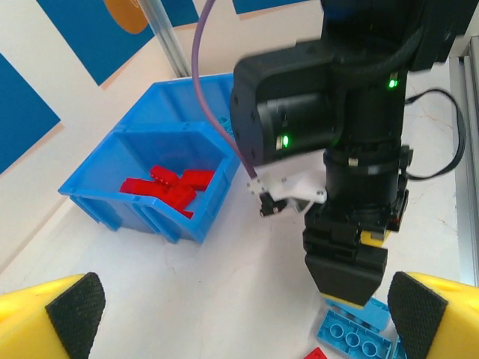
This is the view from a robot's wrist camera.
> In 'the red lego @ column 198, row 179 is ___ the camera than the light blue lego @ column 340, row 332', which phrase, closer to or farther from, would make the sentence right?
Farther from.
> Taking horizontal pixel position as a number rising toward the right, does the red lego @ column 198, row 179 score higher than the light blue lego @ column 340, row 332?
No.
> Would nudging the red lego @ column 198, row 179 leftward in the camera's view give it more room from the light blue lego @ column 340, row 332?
Yes.
